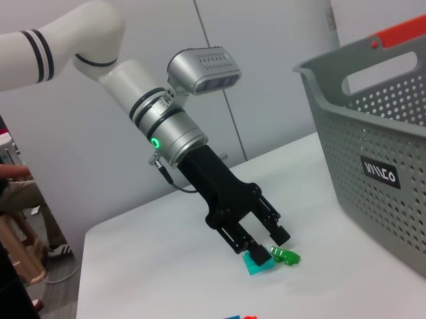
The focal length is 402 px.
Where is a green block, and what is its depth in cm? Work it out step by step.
Position in the image: (286, 256)
Endpoints: (270, 252), (299, 261)
Span in pixels = sqrt((299 - 270)^2 + (261 - 252)^2) = 30 px
Actual span: about 3.5 cm
Depth = focal length * actual span / span in pixels = 402 * 3.5 / 30 = 46.9 cm
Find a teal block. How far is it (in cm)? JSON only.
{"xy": [257, 269], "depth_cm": 47.5}
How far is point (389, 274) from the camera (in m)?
0.400
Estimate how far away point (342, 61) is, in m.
0.524
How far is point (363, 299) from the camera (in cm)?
38.0
